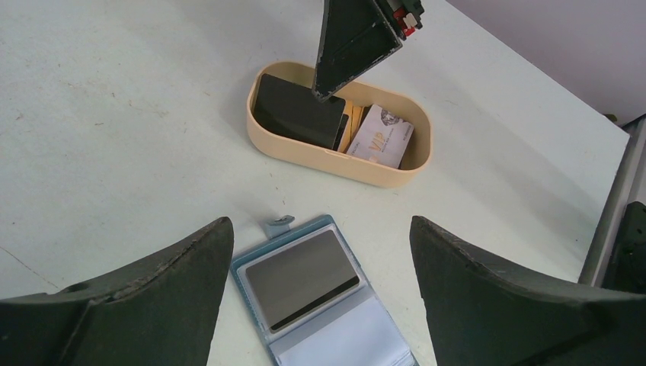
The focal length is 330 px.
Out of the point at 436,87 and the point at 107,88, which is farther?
the point at 436,87

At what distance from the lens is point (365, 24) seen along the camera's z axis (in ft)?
0.785

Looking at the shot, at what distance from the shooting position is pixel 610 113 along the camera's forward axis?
566 mm

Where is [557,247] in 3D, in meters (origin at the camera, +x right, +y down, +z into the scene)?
(0.264, 0.072, 0.368)

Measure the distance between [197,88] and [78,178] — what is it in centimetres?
14.4

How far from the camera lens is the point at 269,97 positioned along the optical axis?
320 mm

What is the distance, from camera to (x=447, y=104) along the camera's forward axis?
43.5cm

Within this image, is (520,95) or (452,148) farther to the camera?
(520,95)

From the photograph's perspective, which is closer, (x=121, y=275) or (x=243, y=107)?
(x=121, y=275)

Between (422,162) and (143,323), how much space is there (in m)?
0.293

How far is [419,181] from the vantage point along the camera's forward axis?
365 millimetres

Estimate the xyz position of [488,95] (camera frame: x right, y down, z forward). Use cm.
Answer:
(23.4, -12.6, 46.4)

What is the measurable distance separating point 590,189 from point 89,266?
1.844 ft

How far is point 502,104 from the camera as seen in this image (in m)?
0.463

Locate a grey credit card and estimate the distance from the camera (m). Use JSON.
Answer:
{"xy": [301, 278], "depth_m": 0.278}

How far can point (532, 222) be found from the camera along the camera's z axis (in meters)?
0.376

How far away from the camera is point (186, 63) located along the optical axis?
36.6 cm

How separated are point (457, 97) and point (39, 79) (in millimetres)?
478
